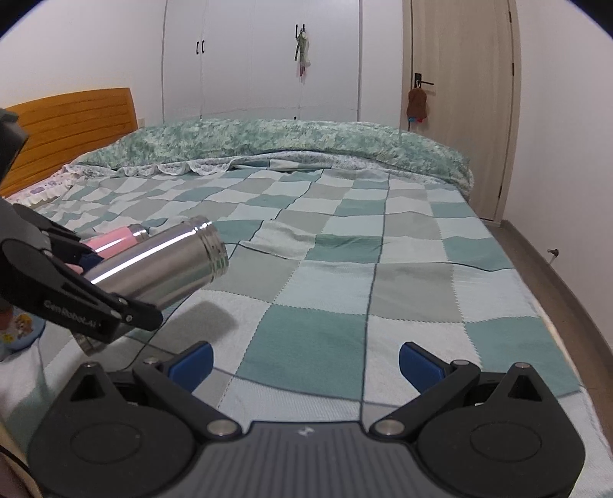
Between pixel (90, 152) and pixel (131, 208), the one more in the foreground is pixel (131, 208).
Measured from the camera, the closer of pixel (463, 118) and pixel (251, 335) is pixel (251, 335).
Pixel (240, 185) appears at a camera distance of 71.1 cm.
Relative to the camera, pixel (389, 38) sits at a depth of 142.0 cm.
The distance from the camera to pixel (408, 101) is 163.6 cm.
